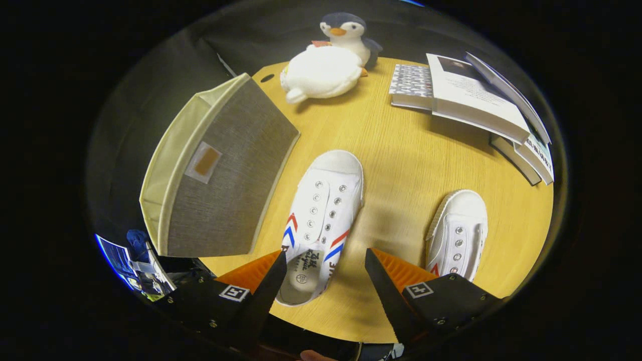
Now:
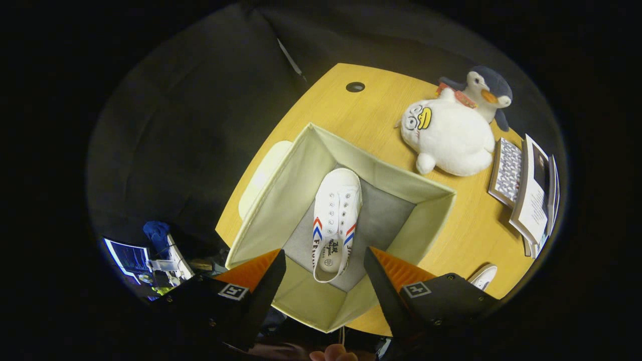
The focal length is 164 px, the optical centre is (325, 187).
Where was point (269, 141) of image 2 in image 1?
hidden
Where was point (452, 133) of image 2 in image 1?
[299, 66]
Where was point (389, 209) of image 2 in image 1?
hidden
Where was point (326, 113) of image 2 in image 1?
hidden
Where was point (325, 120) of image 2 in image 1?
hidden
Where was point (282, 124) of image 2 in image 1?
hidden
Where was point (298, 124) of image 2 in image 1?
hidden
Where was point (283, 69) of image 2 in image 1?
hidden
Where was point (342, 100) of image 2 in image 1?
hidden
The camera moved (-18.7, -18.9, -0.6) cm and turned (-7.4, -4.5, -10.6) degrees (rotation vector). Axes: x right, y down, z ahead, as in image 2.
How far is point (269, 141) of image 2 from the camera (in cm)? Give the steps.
In image 1: hidden, so can't triangulate
Depth: about 45.0 cm
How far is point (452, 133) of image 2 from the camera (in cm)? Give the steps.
In image 1: (299, 66)
Lens distortion: too large to triangulate
Depth: about 19.5 cm
